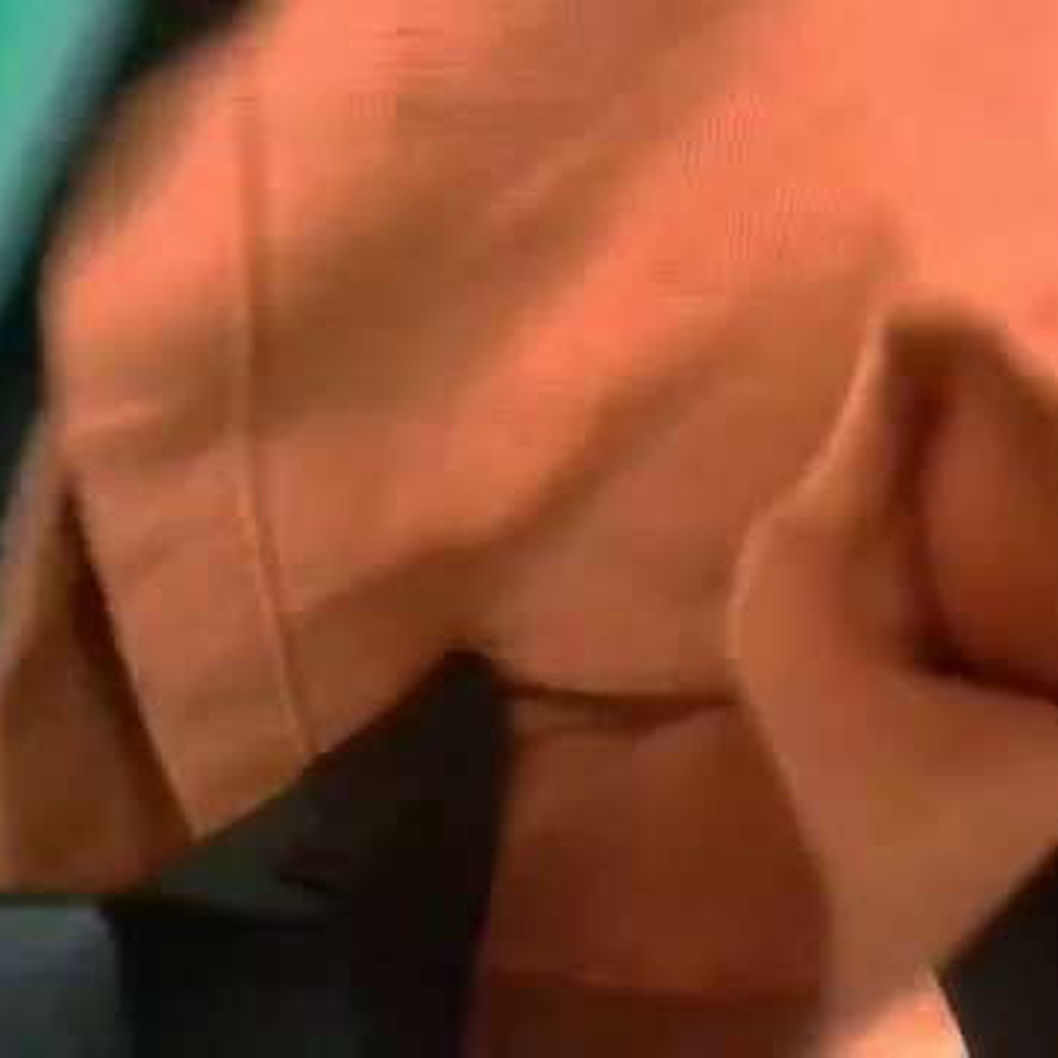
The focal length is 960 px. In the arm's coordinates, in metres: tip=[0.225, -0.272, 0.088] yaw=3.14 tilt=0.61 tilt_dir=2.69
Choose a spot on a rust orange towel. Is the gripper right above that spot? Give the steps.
Rust orange towel: at (504, 248)
Going straight down, the gripper lands at: (681, 703)
Offset right in the image ≈ -0.008 m
Offset up in the image ≈ 0.049 m
Image right, in the arm's axes = (cos(yaw), sin(yaw)) = (cos(3.14), sin(3.14)) = (-1.000, 0.002)
Image up, in the arm's axes = (-sin(yaw), cos(yaw)) = (-0.002, -1.000)
Move = offset right · image right + offset up · image up = -0.008 · (-1.000, 0.002) + 0.049 · (-0.002, -1.000) = (0.008, -0.049) m
New position = tip + move = (0.225, -0.272) + (0.008, -0.049) = (0.233, -0.321) m
Length of the move = √(0.008² + (-0.049)²) = 0.050 m
Lined up (within 0.02 m)? 0.050 ≥ 0.02, so no
